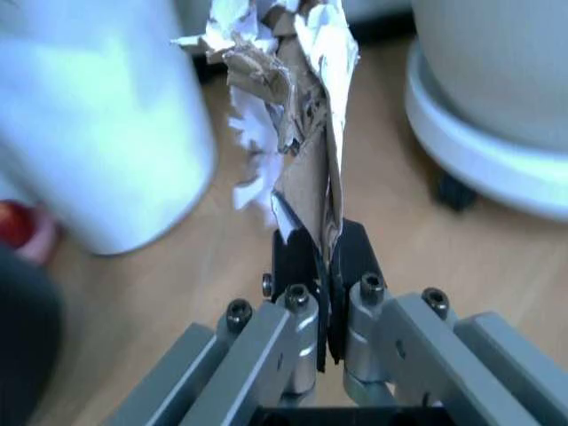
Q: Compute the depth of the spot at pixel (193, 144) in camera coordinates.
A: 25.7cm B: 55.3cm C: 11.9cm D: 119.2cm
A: B
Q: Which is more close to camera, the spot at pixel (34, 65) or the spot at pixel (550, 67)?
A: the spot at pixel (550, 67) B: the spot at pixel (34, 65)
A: A
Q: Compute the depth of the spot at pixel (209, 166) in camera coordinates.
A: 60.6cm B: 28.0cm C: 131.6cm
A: A
